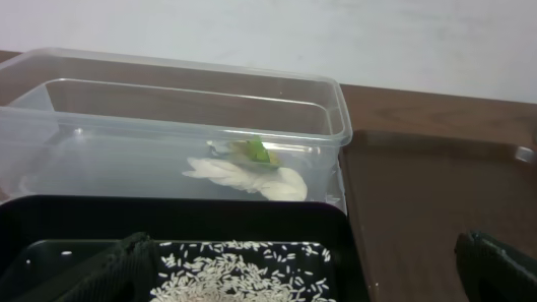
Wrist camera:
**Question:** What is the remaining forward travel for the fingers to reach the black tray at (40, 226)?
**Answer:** 0.131 metres

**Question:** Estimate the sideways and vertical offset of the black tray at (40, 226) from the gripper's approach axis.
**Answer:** Left 0.213 metres / down 0.112 metres

